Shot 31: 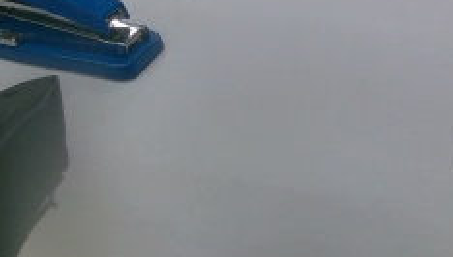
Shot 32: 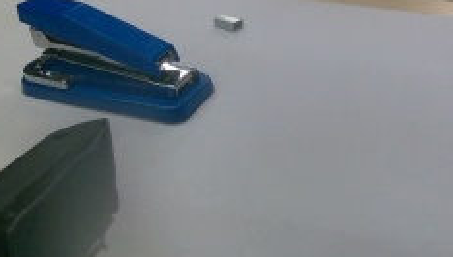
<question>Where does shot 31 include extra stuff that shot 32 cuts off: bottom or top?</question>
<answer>Bottom.</answer>
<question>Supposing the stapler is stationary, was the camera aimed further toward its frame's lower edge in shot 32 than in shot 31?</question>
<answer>No.</answer>
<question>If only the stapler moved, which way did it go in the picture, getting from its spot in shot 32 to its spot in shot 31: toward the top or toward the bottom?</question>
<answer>Toward the top.</answer>
